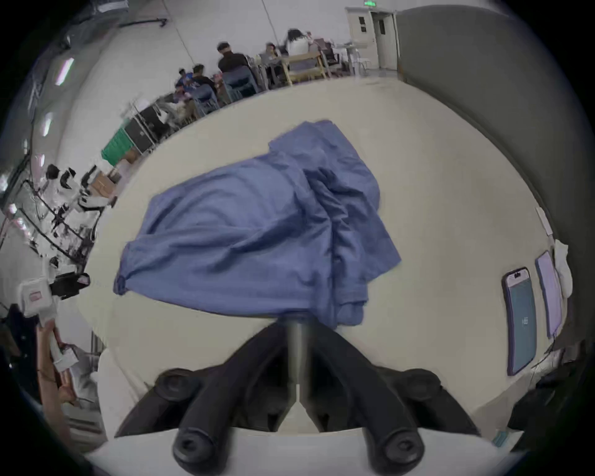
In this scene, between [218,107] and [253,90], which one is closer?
[253,90]

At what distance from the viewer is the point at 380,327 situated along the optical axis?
0.178 m

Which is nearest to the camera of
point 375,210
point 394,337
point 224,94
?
point 394,337

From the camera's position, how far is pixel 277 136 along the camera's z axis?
47.1cm

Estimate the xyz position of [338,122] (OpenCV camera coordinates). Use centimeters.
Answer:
(12.1, -34.2, 43.8)

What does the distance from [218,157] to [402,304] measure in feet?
2.026

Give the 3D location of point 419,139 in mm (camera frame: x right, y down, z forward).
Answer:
(303, -246, 326)

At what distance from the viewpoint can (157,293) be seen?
0.878ft

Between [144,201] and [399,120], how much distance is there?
0.996 meters

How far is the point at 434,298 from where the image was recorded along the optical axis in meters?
0.172

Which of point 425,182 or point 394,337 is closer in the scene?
point 394,337

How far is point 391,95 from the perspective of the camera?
50.9 cm

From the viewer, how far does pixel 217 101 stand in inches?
93.60

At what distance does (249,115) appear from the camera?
0.695 meters

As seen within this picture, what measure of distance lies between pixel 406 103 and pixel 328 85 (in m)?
0.515

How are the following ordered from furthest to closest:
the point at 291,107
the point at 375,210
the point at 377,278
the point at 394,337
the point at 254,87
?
the point at 254,87
the point at 291,107
the point at 375,210
the point at 377,278
the point at 394,337

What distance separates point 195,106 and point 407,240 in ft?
15.309

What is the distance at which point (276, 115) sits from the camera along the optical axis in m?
0.590

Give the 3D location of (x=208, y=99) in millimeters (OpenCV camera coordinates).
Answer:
(-1626, -2554, 2292)

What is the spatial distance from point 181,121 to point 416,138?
14.029ft

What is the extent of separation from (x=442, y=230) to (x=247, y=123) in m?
0.758

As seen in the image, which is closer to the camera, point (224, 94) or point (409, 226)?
point (409, 226)

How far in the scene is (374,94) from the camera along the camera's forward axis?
539 mm
